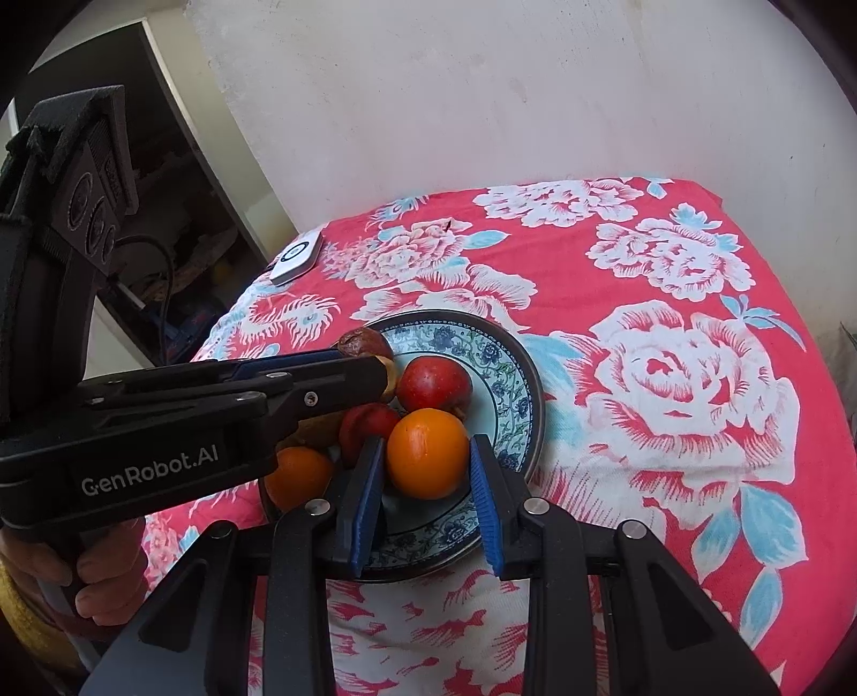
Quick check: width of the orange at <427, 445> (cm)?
2.9 centimetres

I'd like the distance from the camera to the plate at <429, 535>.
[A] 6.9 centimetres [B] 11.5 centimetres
[B]

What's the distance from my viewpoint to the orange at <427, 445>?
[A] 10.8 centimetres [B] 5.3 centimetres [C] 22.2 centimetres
[A]

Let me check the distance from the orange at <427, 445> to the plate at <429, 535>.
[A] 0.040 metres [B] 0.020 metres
[A]

